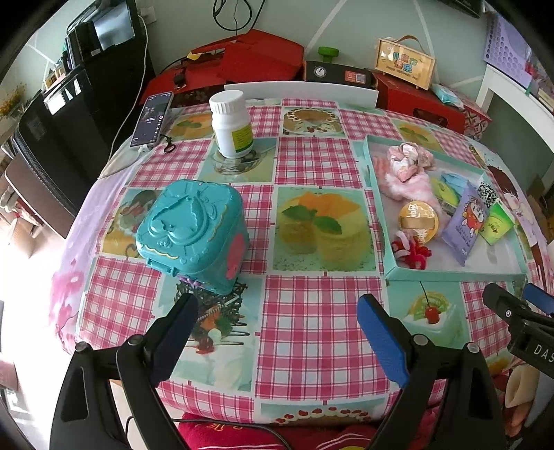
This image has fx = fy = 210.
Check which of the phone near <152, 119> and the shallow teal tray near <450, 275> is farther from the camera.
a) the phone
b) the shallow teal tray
a)
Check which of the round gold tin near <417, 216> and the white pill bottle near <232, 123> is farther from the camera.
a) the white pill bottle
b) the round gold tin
a)
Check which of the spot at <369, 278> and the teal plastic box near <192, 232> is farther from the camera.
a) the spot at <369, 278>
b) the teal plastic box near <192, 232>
a)
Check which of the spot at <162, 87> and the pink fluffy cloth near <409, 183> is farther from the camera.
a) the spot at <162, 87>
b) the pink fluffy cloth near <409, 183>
a)
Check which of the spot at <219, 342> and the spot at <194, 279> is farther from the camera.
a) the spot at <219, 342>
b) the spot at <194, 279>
a)
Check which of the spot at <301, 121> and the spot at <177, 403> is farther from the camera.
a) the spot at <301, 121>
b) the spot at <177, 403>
a)
